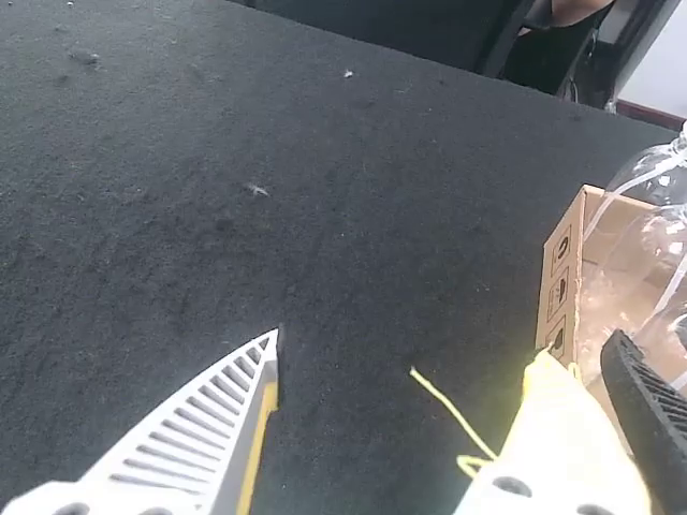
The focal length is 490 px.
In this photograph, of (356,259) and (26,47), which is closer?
(356,259)

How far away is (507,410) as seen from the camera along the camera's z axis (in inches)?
10.98

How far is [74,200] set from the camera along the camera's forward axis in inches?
13.53

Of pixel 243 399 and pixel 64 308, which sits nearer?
pixel 243 399

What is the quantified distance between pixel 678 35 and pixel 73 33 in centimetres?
166.7

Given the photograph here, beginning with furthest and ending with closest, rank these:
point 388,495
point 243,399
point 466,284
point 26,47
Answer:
point 26,47 > point 466,284 > point 388,495 > point 243,399

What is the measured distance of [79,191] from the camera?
350mm

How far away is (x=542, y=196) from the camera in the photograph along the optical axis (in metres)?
0.394

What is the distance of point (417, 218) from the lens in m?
0.366

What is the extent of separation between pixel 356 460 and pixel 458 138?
291 mm

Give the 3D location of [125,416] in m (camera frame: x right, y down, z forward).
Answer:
(-0.106, 0.084, 0.251)

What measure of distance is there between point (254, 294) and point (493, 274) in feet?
0.538

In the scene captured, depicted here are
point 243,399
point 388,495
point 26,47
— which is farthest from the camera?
point 26,47

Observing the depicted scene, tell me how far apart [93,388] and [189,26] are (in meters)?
0.392

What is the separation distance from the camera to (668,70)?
4.981 ft

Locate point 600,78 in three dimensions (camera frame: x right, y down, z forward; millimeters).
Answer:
(764, -492, 1394)

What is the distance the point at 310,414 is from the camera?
266 mm

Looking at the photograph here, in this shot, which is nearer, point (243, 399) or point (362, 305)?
point (243, 399)

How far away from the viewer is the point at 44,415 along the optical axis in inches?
9.71

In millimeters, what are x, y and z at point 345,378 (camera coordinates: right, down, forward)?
(8, 73, 281)

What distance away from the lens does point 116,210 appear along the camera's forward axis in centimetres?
34.2

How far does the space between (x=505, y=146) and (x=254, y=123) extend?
21.9 centimetres

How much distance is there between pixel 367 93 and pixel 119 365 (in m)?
0.325
